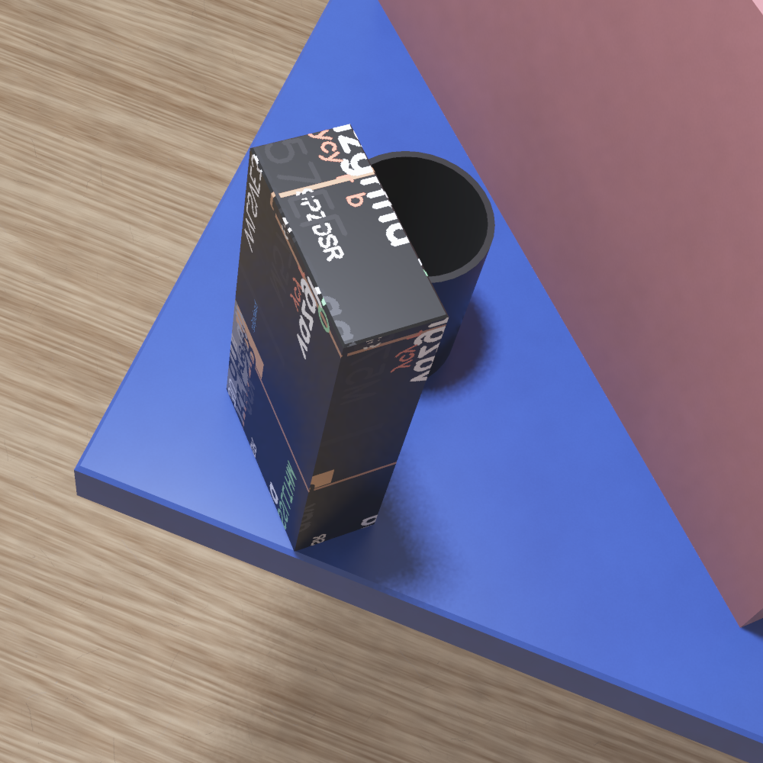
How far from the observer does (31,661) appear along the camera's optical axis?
1463 mm

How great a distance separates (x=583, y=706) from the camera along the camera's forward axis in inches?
60.22

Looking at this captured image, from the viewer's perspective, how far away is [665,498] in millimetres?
601

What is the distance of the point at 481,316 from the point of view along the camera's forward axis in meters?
0.64

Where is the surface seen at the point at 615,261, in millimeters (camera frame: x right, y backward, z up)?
(101, -579, 52)

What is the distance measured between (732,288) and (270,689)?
3.546 feet

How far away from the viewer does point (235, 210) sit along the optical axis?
2.112 feet

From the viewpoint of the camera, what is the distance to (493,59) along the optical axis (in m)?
0.62

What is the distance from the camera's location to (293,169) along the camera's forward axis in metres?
0.45

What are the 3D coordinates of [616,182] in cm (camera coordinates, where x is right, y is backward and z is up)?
(9.8, -55.9, 8.3)

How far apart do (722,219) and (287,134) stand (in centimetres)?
25.3

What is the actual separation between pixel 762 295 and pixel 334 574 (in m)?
0.21

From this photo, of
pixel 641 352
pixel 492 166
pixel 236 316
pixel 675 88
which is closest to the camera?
pixel 675 88

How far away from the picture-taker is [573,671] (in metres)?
0.56

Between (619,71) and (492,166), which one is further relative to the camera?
(492,166)

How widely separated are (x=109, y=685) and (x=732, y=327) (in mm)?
1099

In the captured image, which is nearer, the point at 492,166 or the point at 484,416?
the point at 484,416
